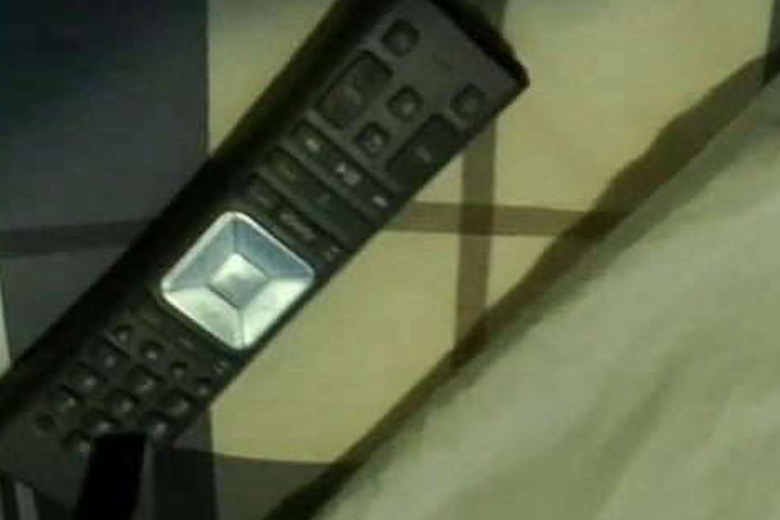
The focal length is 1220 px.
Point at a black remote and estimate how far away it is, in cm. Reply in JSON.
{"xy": [402, 77], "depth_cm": 31.3}
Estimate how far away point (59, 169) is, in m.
0.331
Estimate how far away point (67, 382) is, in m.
0.346
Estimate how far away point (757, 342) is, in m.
0.328
